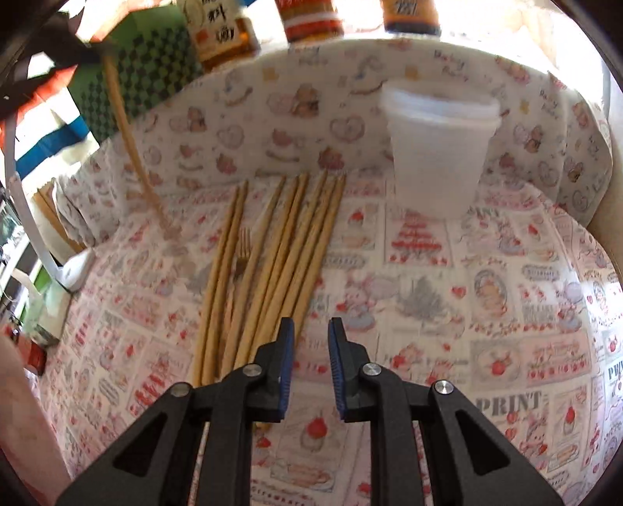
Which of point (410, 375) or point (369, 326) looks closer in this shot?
point (410, 375)

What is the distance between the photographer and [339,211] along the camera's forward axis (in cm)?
21.1

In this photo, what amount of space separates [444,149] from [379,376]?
0.143m

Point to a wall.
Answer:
(618,164)

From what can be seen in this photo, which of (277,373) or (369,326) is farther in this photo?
(369,326)

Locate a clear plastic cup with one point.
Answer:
(438, 148)

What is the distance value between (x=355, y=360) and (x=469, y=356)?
8.2 centimetres

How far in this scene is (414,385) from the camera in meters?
0.072

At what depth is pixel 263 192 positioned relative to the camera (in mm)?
258

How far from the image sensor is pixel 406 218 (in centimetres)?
18.8

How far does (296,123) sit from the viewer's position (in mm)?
217

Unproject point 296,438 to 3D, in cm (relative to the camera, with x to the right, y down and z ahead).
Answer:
(-0.7, 9.7, 10.5)

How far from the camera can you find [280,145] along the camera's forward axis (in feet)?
0.792

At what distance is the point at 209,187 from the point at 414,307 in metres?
0.297

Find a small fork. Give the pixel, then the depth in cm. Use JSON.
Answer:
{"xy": [243, 249], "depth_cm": 20.5}

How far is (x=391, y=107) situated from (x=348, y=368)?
0.159 m

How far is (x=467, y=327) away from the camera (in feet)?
0.397

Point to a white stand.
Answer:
(74, 273)

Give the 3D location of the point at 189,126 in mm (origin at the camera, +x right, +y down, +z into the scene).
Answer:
(-144, -164, 226)

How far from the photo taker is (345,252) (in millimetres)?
180

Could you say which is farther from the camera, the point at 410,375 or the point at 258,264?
the point at 258,264
